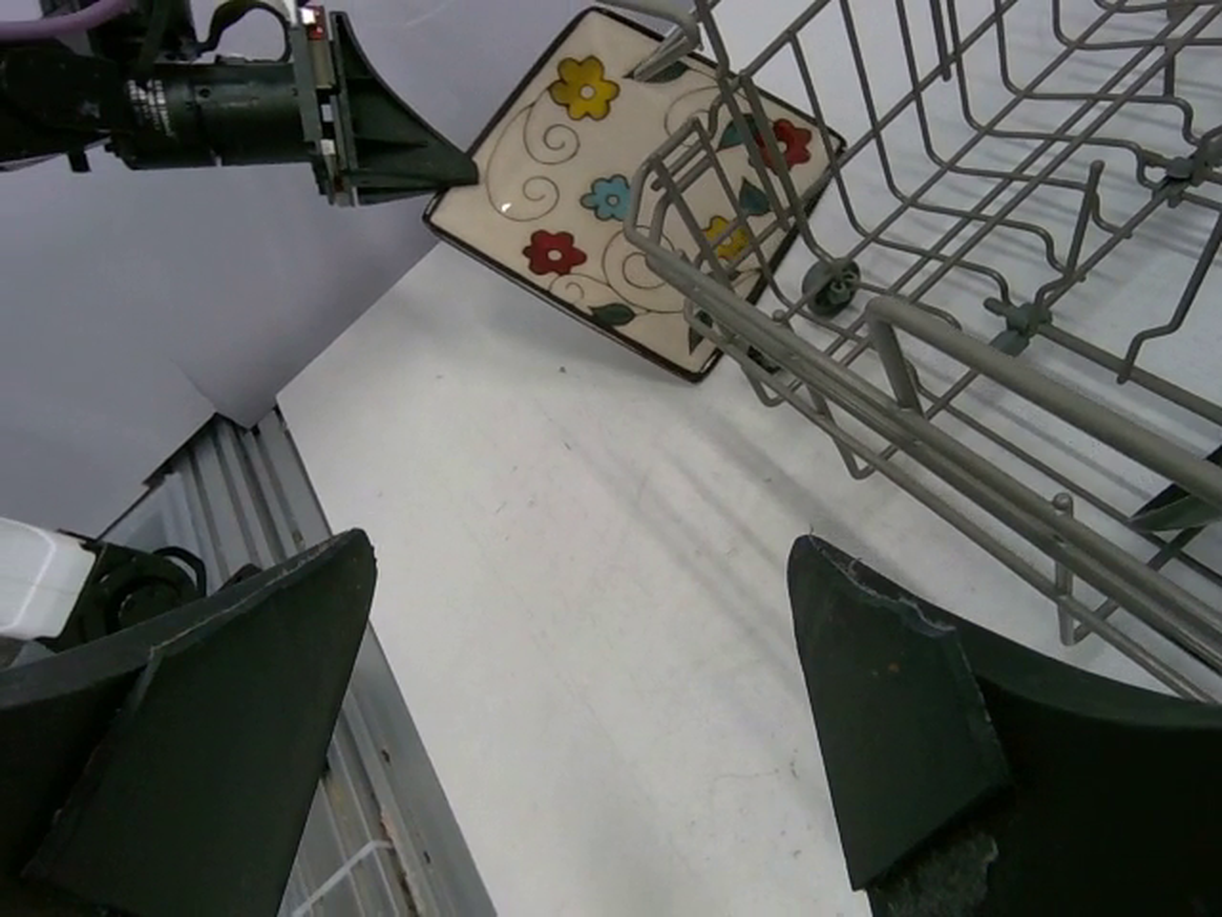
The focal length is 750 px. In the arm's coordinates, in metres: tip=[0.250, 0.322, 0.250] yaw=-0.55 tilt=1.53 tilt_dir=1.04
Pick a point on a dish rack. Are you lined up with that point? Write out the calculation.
Dish rack: pixel (1033, 142)
Spot straight below the gripper: (840, 797)
Offset right in the image: about 0.178 m
Offset up in the image: about 0.339 m
Image right, in the arm's axes = (cos(yaw), sin(yaw)) = (cos(-0.55), sin(-0.55)) = (0.853, -0.523)
Image up, in the arm's axes = (-sin(yaw), cos(yaw)) = (0.523, 0.853)
Move = offset right * image right + offset up * image up = 0.178 * (0.853, -0.523) + 0.339 * (0.523, 0.853) = (0.329, 0.196) m
Target = tip + move = (0.250, 0.322) + (0.329, 0.196) = (0.579, 0.518) m
Length of the move = sqrt(0.329^2 + 0.196^2) = 0.383 m
Lined up (within 0.02 m)? 0.383 >= 0.02, so no
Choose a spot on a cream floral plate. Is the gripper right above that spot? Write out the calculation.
Cream floral plate: pixel (562, 151)
Spot straight below the gripper: (840, 797)
Offset right in the image: about -0.087 m
Offset up in the image: about 0.378 m
Image right, in the arm's axes = (cos(yaw), sin(yaw)) = (cos(-0.55), sin(-0.55)) = (0.853, -0.523)
Image up, in the arm's axes = (-sin(yaw), cos(yaw)) = (0.523, 0.853)
Move = offset right * image right + offset up * image up = -0.087 * (0.853, -0.523) + 0.378 * (0.523, 0.853) = (0.123, 0.368) m
Target = tip + move = (0.250, 0.322) + (0.123, 0.368) = (0.373, 0.690) m
Length of the move = sqrt(0.123^2 + 0.368^2) = 0.388 m
Lined up (within 0.02 m)? 0.388 >= 0.02, so no
